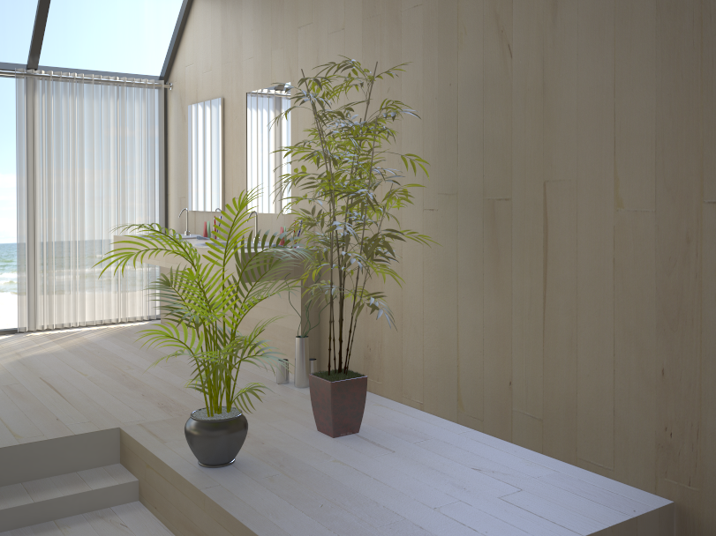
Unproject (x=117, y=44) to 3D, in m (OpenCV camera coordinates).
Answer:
(-4.97, -4.63, 15.96)

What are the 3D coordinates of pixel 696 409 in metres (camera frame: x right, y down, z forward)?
(1.19, 0.50, 2.77)

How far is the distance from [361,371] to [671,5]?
2608mm

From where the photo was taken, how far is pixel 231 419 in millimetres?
3224

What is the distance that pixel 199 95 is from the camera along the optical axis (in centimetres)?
626

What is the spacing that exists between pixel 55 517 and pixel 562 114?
107 inches

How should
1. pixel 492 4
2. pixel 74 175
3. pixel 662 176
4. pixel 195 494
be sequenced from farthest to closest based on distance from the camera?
pixel 74 175, pixel 492 4, pixel 195 494, pixel 662 176

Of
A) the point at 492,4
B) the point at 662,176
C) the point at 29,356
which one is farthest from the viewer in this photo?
the point at 29,356

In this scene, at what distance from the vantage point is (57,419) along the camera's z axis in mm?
3972

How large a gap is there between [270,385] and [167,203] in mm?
2903

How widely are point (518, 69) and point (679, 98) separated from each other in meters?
0.82

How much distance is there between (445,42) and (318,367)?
7.11 ft

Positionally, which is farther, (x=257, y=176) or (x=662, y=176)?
(x=257, y=176)

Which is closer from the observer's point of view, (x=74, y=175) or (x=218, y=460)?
(x=218, y=460)

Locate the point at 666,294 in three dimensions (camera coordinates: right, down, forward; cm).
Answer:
(112, 10, 284)

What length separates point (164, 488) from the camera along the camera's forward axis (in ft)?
11.0

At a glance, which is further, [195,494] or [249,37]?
[249,37]

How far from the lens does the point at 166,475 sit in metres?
3.32

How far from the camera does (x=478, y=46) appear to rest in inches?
140

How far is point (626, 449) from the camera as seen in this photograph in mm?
3034

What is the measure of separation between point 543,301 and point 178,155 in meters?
4.23

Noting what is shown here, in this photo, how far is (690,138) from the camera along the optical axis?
270 centimetres

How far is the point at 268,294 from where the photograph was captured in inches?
120
